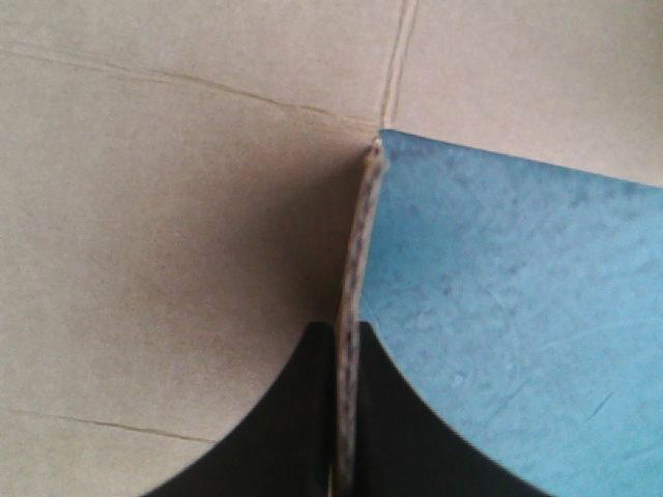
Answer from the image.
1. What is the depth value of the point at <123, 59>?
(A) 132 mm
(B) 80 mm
(A)
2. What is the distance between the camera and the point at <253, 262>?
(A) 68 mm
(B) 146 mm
(B)
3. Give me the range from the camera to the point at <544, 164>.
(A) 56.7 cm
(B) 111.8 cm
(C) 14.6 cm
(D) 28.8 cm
(C)
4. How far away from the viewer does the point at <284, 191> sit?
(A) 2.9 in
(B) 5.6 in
(B)
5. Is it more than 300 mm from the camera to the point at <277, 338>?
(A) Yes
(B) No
(B)
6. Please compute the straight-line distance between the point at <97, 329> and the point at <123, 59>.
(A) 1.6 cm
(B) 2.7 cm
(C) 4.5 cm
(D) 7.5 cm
(D)
